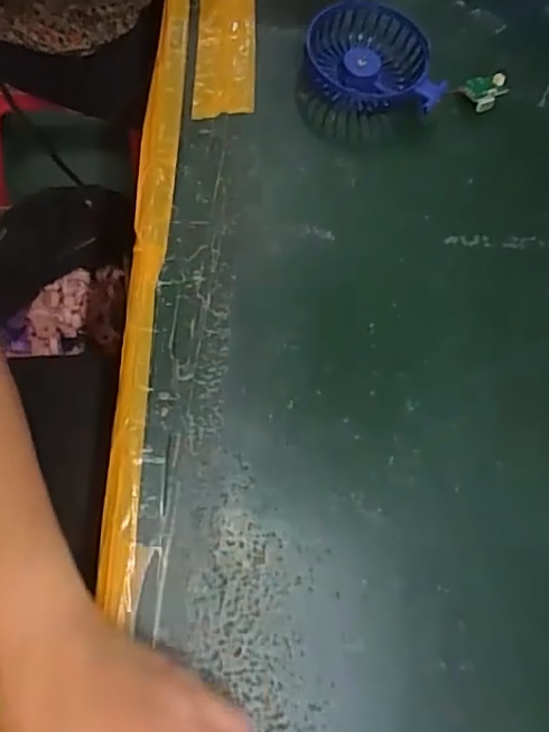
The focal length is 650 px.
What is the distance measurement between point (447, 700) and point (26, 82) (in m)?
0.625

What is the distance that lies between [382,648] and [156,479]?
14.0cm

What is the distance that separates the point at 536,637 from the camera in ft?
1.262

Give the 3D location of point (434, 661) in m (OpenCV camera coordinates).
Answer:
(0.075, 0.140, 0.372)

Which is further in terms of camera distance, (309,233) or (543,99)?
(543,99)

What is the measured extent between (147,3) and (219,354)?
1.332 feet

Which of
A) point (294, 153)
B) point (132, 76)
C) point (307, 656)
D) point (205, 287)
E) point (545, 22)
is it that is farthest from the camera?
point (132, 76)

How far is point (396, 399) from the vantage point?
0.407 metres

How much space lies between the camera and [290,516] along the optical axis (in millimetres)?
381

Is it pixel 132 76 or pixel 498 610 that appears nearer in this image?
pixel 498 610

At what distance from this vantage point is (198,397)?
38.9 cm

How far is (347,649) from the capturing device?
1.209 feet

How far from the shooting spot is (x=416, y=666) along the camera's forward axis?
37.1 centimetres

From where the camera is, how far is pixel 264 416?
0.392 meters

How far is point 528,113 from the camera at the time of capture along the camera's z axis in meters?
0.481

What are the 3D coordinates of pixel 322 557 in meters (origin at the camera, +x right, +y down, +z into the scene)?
(0.022, 0.097, 0.379)

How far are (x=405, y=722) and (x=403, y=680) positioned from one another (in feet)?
0.054

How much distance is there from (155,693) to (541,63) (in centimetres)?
48.6

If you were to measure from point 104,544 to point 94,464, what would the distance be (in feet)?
0.559

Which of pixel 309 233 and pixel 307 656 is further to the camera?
pixel 309 233

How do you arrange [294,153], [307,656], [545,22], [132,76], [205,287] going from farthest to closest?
[132,76]
[545,22]
[294,153]
[205,287]
[307,656]

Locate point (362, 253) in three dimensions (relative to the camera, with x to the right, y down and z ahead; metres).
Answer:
(0.056, -0.076, 0.430)

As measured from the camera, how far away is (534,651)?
0.383 meters
